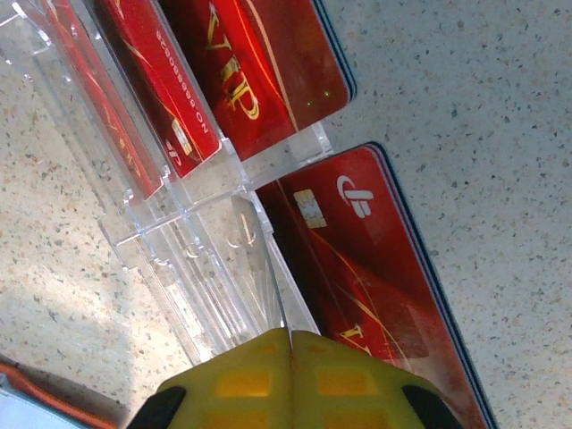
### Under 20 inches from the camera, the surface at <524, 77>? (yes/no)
yes

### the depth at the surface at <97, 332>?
7.7 inches

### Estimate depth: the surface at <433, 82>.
6.9 inches

